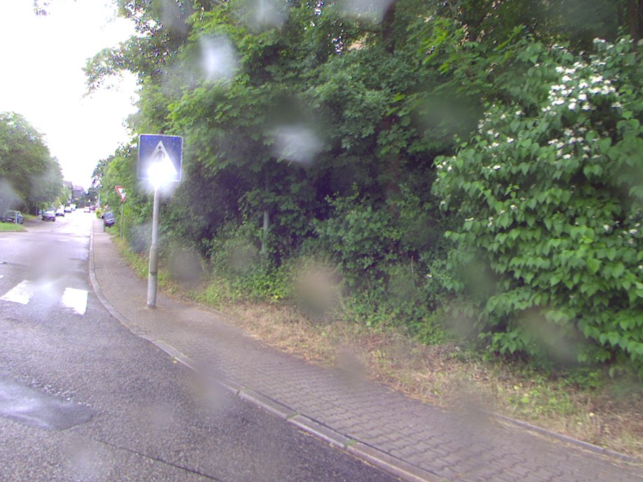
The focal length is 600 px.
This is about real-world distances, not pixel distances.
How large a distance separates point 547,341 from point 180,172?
7178 millimetres

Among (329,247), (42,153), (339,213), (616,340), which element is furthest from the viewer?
(42,153)

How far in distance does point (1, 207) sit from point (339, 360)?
254 ft

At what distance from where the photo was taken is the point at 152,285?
1440cm

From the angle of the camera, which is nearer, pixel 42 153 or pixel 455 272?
pixel 455 272

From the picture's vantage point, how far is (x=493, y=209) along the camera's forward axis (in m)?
7.02

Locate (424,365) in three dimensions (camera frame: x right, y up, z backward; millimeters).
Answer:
(1263, -1494, -7609)

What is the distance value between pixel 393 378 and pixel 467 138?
3167mm

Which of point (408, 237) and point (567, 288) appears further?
point (408, 237)

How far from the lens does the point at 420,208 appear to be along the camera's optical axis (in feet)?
29.1

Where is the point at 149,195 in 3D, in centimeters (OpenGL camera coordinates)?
(-462, 119, -1558)

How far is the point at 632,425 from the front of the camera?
5.78 meters

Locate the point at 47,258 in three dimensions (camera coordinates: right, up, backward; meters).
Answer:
(-9.86, -0.60, -20.48)

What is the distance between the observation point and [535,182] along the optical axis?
21.9ft

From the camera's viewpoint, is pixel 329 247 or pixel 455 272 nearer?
pixel 455 272

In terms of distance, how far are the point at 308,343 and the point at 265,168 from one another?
11.9 ft

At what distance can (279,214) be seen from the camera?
37.8 feet

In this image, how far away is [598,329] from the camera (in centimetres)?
624

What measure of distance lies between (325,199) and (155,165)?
3.31m

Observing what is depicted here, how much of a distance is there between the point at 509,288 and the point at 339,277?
3.63m

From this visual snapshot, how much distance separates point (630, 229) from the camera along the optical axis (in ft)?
19.9

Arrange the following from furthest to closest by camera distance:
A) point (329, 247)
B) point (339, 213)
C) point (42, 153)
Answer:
point (42, 153) → point (339, 213) → point (329, 247)

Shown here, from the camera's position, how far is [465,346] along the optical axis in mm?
7720
